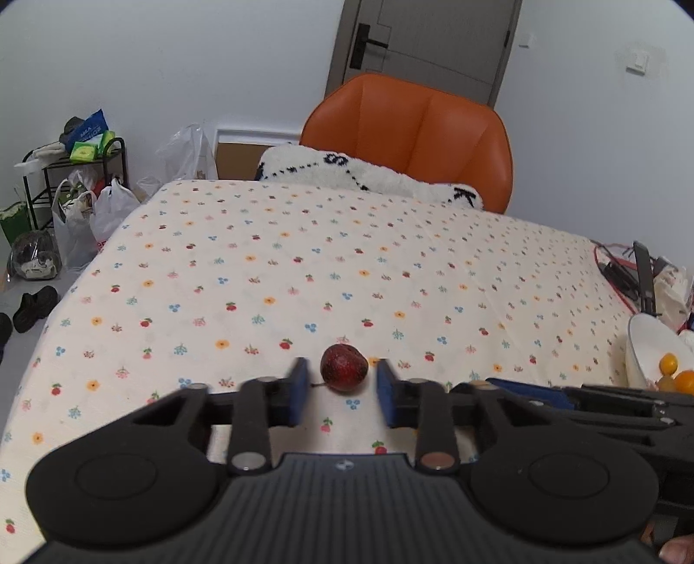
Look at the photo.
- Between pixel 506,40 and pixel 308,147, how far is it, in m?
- 1.439 m.
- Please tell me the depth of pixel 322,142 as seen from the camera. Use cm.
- 65.1 cm.
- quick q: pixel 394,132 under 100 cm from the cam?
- Yes.
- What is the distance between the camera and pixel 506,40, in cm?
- 114.2 cm.
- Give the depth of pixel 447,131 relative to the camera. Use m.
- 0.639 m.
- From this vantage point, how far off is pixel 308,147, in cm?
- 65.3 cm.
